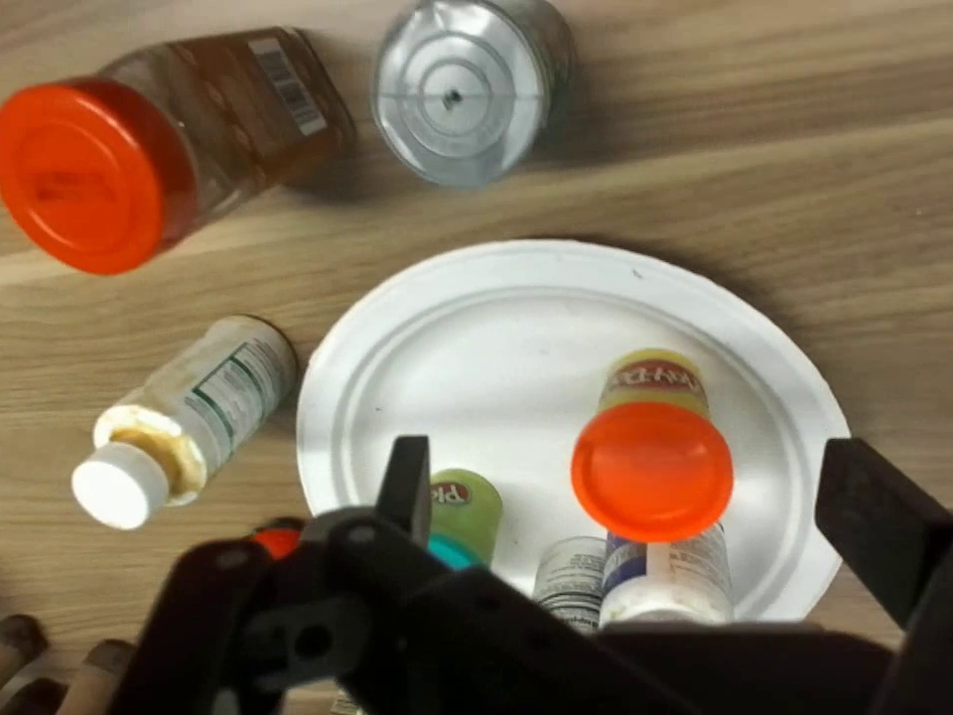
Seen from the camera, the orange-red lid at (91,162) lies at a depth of 16.3 centimeters.
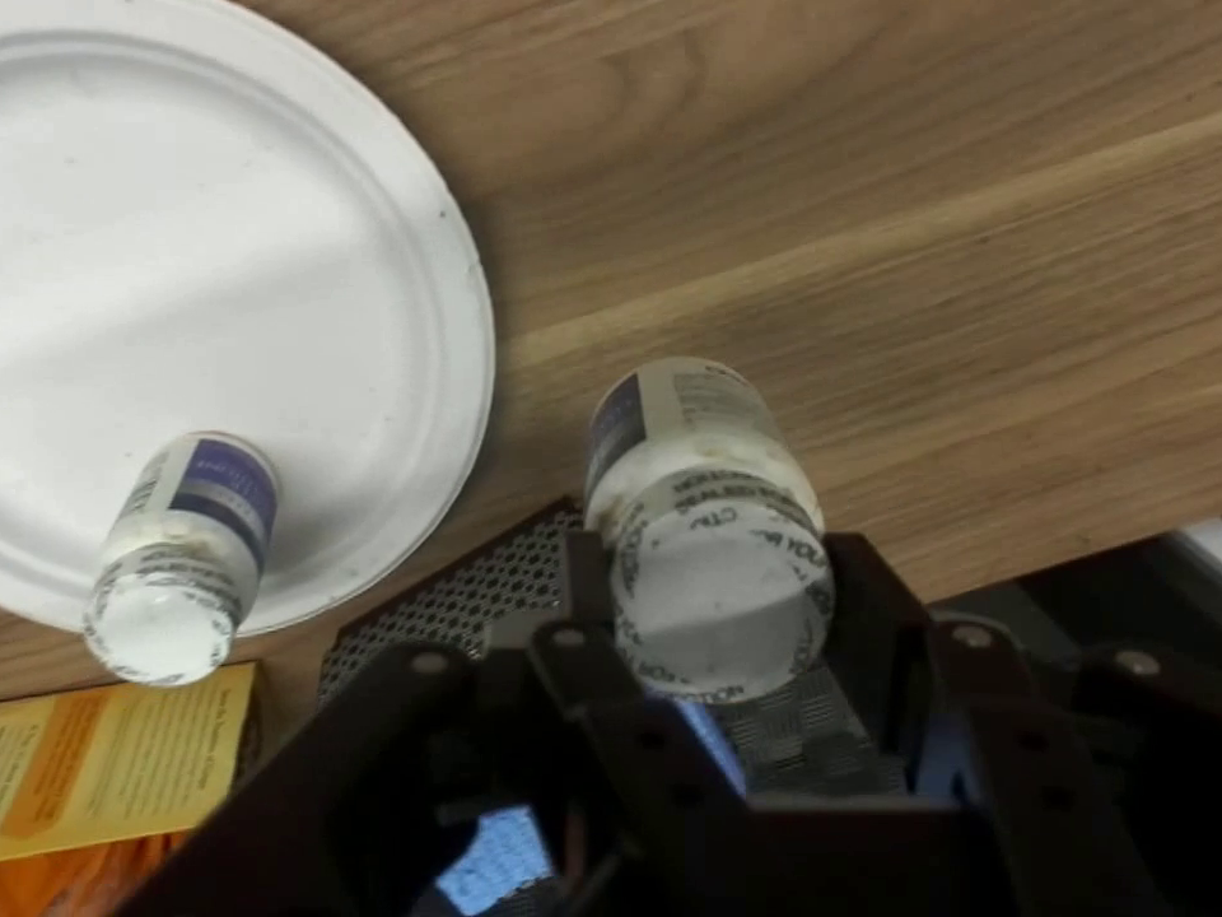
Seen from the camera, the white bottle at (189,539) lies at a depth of 26.6 centimeters.
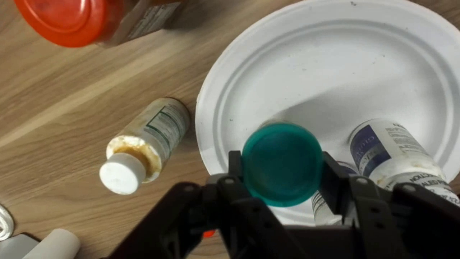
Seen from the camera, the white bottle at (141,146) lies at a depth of 17.9 centimeters.
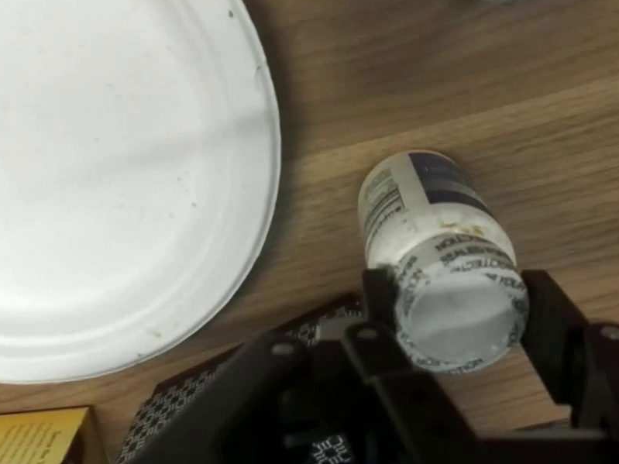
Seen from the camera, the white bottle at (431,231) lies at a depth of 16.5 centimeters.
